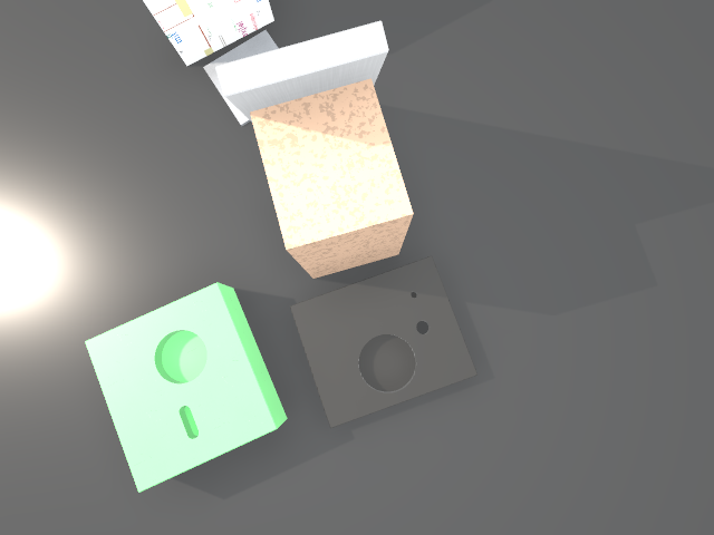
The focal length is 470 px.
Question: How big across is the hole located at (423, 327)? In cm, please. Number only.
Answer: 0.9

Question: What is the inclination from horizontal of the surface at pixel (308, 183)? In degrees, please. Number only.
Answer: 0

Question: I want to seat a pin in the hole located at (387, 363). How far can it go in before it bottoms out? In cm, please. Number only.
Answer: 0.8

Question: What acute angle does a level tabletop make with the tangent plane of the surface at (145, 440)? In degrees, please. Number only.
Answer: 0

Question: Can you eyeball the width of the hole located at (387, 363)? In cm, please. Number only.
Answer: 3.8

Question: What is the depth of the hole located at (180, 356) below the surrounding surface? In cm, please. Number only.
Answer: 1.0

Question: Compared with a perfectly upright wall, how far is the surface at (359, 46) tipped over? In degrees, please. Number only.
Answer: 72

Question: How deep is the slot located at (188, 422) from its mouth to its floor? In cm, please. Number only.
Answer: 0.9

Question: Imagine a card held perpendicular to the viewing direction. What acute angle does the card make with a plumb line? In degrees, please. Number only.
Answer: 81

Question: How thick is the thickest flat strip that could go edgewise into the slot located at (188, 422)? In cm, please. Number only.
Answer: 0.7

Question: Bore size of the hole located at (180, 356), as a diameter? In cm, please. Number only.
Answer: 3.3

